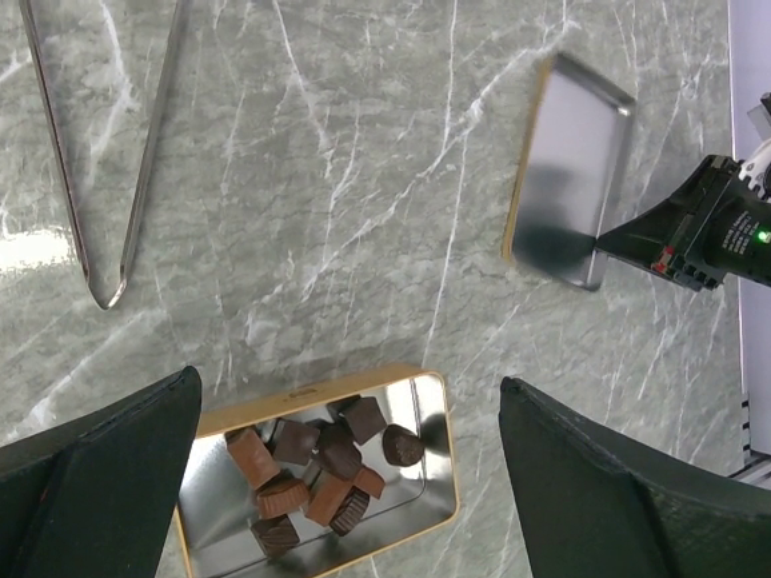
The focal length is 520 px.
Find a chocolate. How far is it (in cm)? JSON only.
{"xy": [402, 446], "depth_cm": 39.7}
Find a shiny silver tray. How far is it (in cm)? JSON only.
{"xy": [232, 577], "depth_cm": 35.9}
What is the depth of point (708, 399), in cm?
60.5
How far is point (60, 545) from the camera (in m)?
0.083
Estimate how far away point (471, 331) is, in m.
0.442
